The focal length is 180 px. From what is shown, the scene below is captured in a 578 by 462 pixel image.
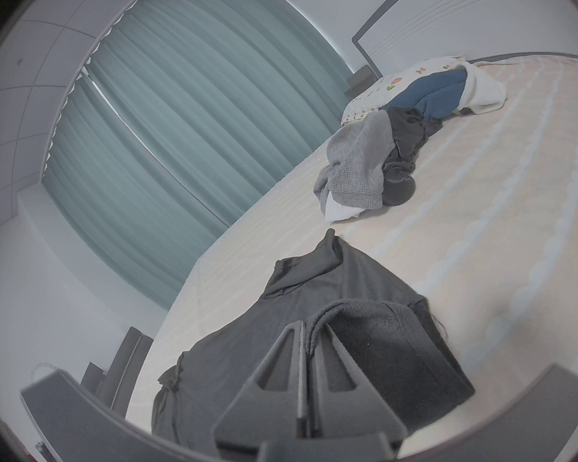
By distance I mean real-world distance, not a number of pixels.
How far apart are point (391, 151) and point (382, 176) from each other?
8.3 centimetres

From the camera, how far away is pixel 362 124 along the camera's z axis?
269 millimetres

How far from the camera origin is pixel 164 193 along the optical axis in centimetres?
139.5

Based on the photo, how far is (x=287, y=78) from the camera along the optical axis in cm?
112.3

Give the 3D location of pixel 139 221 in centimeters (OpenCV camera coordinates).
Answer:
(-148.3, -9.3, 146.8)

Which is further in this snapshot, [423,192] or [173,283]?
[173,283]

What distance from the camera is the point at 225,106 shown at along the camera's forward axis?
116.9 cm

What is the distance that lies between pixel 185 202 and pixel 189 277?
69.7 centimetres

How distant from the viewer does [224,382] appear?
210 millimetres

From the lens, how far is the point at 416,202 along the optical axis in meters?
0.208

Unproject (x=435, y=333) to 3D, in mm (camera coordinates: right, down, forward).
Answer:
(111, 79, 97)

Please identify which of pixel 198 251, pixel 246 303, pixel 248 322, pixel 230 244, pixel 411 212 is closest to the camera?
pixel 411 212

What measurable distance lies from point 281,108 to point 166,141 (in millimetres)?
969

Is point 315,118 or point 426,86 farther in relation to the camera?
point 315,118

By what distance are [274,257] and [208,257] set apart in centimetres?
84.4

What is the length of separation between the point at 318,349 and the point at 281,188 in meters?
0.876

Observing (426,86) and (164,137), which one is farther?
(164,137)

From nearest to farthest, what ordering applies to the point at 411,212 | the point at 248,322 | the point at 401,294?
1. the point at 401,294
2. the point at 411,212
3. the point at 248,322

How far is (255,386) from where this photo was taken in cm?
4.6

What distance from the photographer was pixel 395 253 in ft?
0.606

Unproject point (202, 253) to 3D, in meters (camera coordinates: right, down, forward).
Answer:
(-0.863, 0.218, 1.676)

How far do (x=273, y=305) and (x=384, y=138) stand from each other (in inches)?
12.88

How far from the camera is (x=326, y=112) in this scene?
1280 mm
